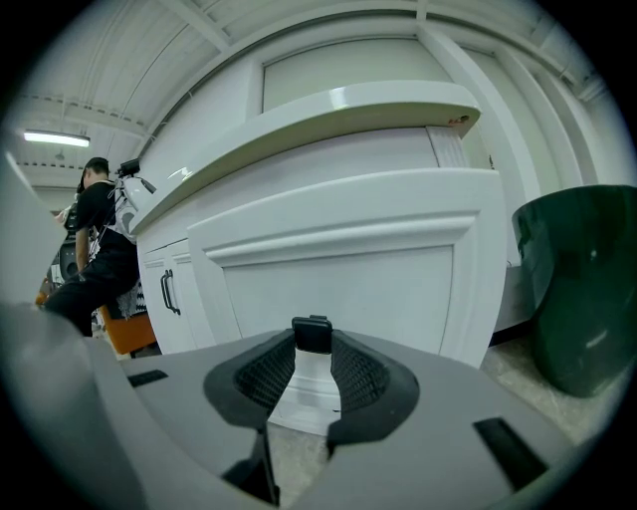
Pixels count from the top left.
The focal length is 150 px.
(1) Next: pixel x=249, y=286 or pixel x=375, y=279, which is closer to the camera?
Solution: pixel x=375, y=279
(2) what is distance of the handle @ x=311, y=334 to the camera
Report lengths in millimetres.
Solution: 105 mm
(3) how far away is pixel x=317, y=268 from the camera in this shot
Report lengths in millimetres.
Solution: 110 mm
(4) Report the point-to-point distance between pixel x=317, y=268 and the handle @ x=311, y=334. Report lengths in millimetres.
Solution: 50 mm
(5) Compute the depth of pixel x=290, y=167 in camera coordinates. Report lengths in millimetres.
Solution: 189 mm
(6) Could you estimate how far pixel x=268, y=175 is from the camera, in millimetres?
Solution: 199 mm
